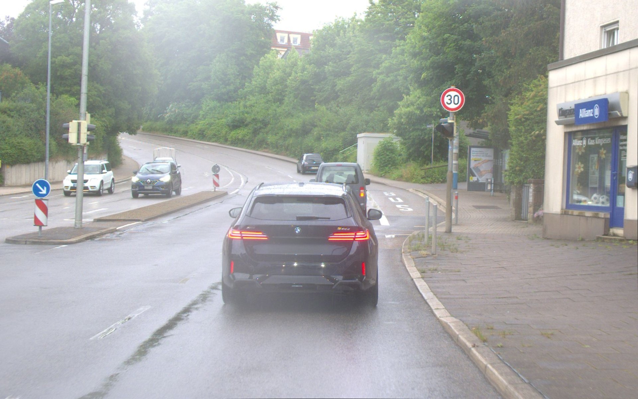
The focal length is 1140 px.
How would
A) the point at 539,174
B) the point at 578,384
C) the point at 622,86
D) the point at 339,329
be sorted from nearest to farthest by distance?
the point at 578,384 < the point at 339,329 < the point at 622,86 < the point at 539,174

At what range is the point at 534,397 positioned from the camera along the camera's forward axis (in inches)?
295

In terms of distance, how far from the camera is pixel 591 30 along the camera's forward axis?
96.7ft

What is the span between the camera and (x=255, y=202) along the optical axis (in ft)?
41.4

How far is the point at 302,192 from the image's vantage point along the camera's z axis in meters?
12.6

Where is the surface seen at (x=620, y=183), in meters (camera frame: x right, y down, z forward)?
(5.95, -0.24, 22.31)

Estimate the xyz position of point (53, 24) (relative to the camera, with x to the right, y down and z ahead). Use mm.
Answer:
(-17651, -11400, 76343)

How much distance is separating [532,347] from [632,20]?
62.2 ft

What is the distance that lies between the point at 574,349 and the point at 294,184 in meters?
4.14

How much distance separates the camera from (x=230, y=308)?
12532mm

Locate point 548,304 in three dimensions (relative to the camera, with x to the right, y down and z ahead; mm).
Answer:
(2739, 1273, 13459)

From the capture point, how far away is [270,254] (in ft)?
41.3

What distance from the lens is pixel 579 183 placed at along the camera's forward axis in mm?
24615

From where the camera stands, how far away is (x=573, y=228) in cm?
2448

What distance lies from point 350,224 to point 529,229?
17.1 metres

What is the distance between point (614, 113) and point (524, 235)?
16.2ft

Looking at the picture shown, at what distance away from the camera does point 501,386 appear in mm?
8385

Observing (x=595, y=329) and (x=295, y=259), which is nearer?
(x=595, y=329)

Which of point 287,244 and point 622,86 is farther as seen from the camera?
point 622,86

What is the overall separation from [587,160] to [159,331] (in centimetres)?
1471

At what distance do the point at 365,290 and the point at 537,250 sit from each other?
357 inches

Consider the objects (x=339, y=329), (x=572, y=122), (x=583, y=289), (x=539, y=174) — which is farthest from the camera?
(x=539, y=174)

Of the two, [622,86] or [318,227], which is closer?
[318,227]
